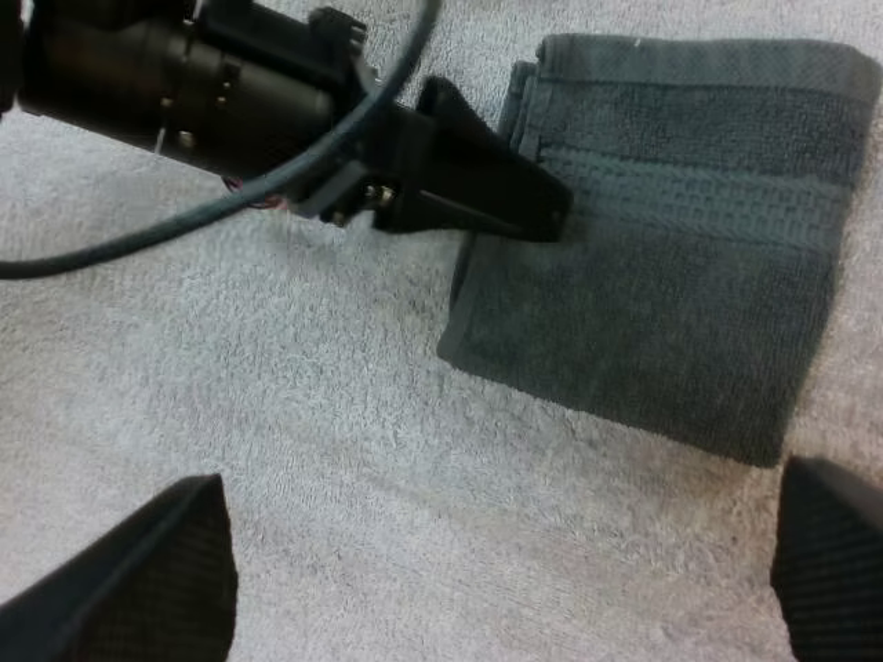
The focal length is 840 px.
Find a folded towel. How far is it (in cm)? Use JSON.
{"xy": [676, 276], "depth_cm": 35.0}
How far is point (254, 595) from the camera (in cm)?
39.8
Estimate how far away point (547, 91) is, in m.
0.387
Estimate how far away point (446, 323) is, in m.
0.387
